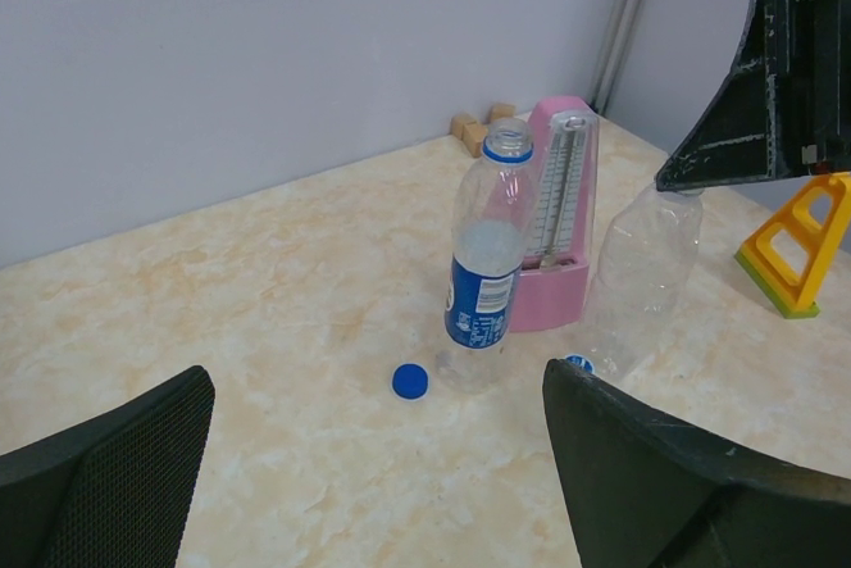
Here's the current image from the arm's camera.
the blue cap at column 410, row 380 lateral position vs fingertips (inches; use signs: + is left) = -1.0
